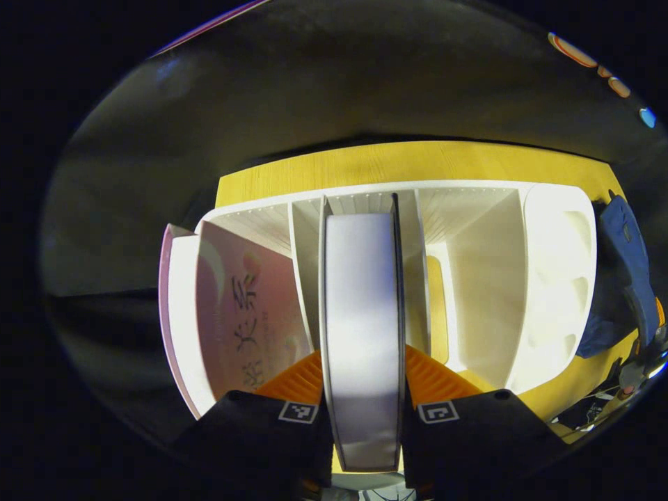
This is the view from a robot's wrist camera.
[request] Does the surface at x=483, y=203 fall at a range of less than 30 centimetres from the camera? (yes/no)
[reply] yes
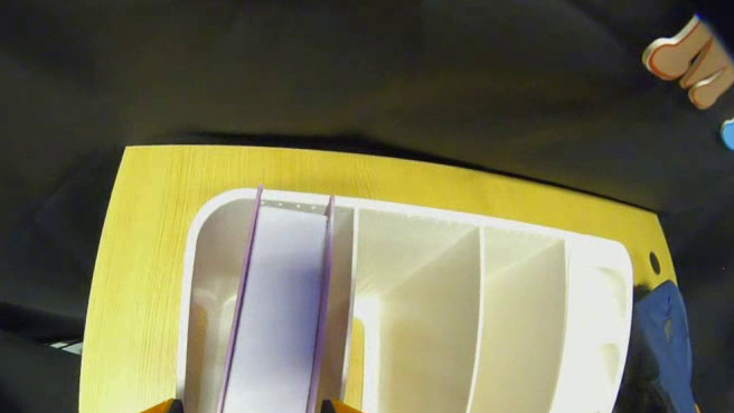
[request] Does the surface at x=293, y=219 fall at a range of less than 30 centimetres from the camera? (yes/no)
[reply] yes
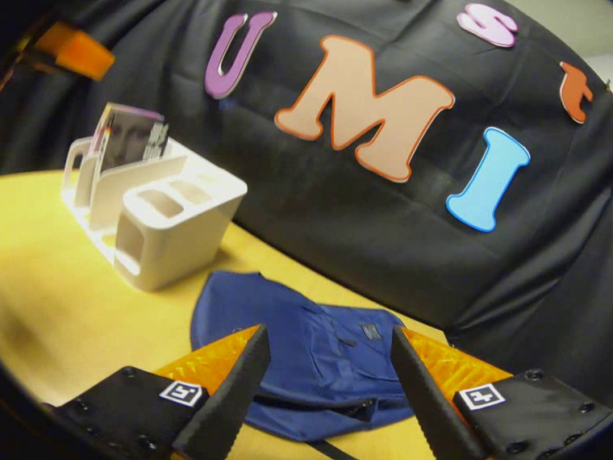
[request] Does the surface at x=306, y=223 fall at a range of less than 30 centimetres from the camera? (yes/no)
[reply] no
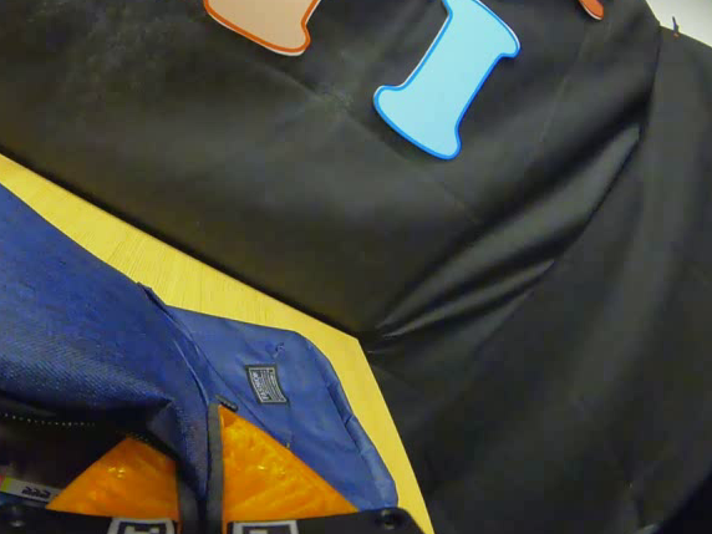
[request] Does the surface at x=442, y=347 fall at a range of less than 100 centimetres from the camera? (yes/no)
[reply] yes
